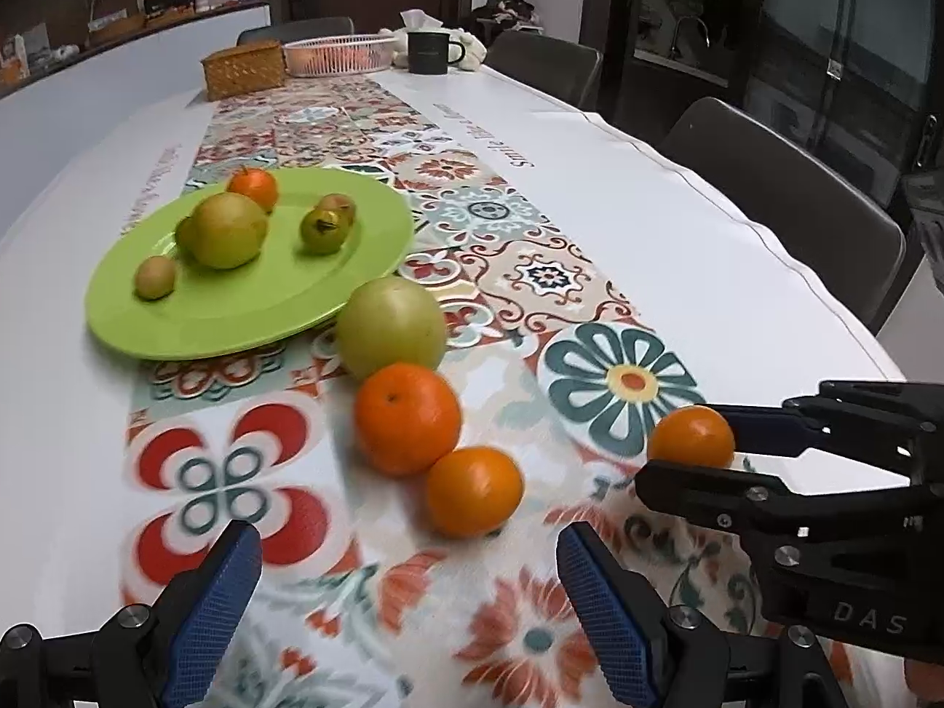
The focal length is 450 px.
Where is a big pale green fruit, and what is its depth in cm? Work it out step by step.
Pixel: (391, 319)
Edges: (336, 333), (443, 317)
Size in pixels = √((443 − 336)² + (333 − 317)²) = 108 px
Real size ≈ 4.6 cm
Depth = focal length × real size / size in pixels = 450 × 4.6 / 108 = 19.2 cm
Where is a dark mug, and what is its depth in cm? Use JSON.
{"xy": [428, 46], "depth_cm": 67.8}
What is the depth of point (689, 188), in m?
0.398
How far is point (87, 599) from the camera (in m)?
0.137
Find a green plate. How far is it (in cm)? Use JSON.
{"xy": [258, 302], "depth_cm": 23.8}
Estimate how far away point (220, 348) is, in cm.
19.2
